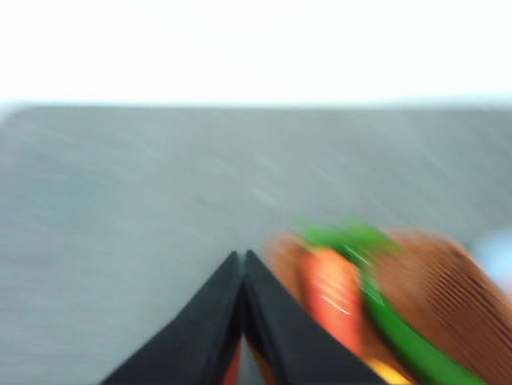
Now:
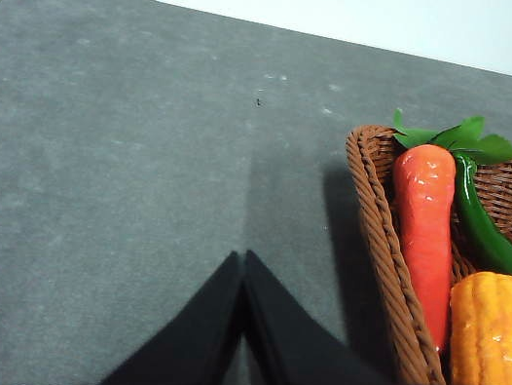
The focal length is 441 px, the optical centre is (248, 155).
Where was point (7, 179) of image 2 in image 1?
[15, 350]
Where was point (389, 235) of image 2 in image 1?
hidden
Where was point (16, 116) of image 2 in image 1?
[10, 282]
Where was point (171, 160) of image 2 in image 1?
[140, 294]
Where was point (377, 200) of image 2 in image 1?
hidden
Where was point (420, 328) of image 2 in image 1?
out of view
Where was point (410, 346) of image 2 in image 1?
out of view
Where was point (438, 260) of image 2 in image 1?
hidden
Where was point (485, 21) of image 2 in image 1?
[398, 71]
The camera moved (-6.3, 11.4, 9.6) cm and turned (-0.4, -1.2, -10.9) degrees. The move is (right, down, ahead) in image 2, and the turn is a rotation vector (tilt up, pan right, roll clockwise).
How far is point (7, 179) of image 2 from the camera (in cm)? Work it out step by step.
In image 1: (15, 350)
Lens distortion: small
Without the rotation = (15, 350) rotated by (0.4, 1.2, 10.9) degrees = (-5, 298)
Disparity in y = 298 - 179 = 119 px
Pixels from centre = 298 - 155 = 143 px
Depth = (focal length * move down - pixels from centre * move ahead) / disparity = (441 * 11.4 - 143 * 9.6) / 119 = (5027.4 - 1372.8) / 119 = 3654.6 / 119 = 30.7 cm
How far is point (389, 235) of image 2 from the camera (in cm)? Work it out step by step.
In image 1: hidden, so can't triangulate
Depth by eye ~ 23.5 cm
